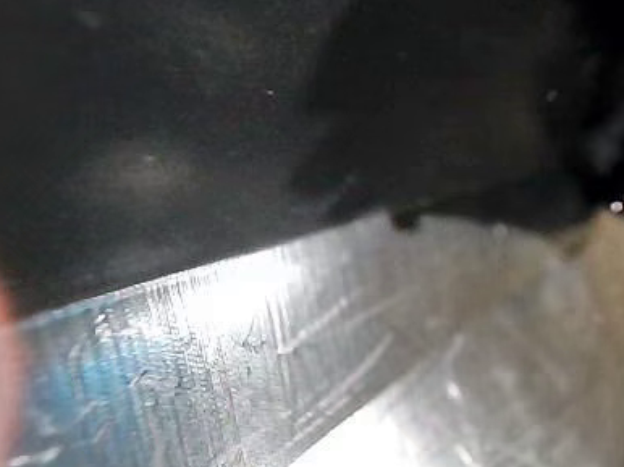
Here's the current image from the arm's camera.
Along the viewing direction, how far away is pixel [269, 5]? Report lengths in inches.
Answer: 2.5
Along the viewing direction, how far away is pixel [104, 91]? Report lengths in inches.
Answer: 3.2
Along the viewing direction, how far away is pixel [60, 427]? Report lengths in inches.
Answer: 2.7
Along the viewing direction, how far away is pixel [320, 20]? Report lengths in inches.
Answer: 2.6
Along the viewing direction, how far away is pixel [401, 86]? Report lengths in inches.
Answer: 3.0
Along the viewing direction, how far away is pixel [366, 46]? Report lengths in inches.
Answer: 2.8
